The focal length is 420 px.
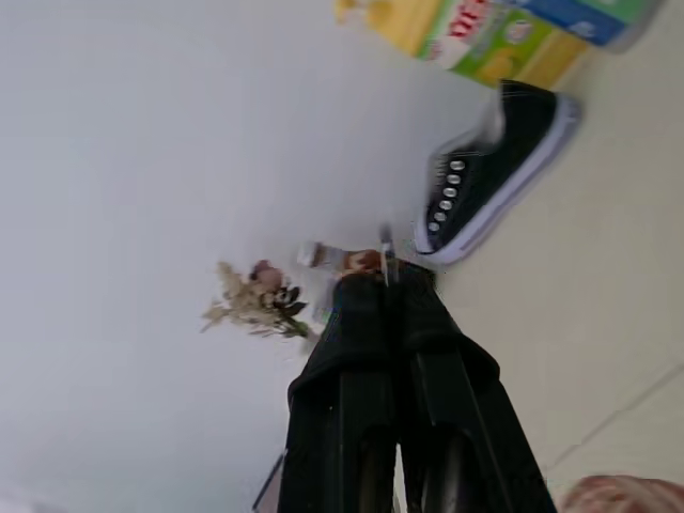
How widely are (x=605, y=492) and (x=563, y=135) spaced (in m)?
0.300

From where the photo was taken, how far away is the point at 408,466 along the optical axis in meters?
0.063

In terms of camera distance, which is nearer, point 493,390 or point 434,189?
point 493,390

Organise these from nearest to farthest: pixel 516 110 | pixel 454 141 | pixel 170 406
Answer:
pixel 516 110, pixel 454 141, pixel 170 406

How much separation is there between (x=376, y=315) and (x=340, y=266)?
48.0cm

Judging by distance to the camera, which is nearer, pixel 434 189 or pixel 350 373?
pixel 350 373

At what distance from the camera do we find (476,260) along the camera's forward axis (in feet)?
1.622

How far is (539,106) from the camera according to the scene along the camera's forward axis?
1.202ft

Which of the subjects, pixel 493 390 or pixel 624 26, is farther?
pixel 624 26

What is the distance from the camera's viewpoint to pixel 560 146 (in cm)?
37.2

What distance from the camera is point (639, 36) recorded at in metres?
0.332

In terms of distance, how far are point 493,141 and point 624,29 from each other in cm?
13.1

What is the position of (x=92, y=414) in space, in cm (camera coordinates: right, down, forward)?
(-53.4, 34.0, 91.8)

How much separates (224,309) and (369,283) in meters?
0.681

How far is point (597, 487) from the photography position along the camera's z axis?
15.3 cm

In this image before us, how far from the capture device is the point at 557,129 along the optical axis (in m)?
0.364

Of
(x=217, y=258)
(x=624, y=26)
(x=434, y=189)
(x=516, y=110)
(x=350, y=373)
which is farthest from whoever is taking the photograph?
(x=217, y=258)

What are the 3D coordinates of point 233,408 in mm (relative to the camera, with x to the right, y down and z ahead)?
(-223, 325, 913)

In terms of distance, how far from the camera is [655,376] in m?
0.231

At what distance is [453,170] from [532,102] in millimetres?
118

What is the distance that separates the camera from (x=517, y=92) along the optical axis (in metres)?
0.375

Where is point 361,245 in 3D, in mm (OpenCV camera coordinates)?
(37, -19, 651)

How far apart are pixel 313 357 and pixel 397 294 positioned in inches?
0.88
